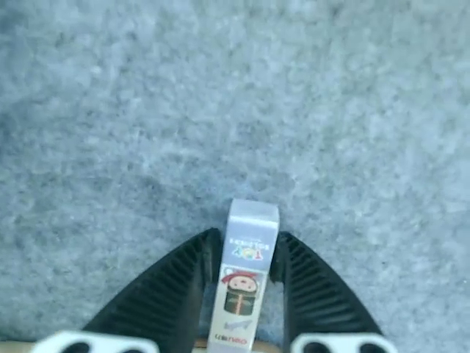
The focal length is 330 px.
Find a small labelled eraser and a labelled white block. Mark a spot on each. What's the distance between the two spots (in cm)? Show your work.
Small labelled eraser: at (242, 295), depth ~ 10.7 cm
Labelled white block: at (249, 221), depth ~ 9.8 cm
Offset across the image ~ 2.5 cm
Depth offset = 10.7 - 9.8 = 0.9 cm
Straight-line distance = sqrt(offset across the image**2 + depth offset**2) = sqrt(2.5**2 + 0.9**2) = 2.7 cm
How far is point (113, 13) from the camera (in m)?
0.095
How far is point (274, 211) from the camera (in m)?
0.105
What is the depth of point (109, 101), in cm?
10.4
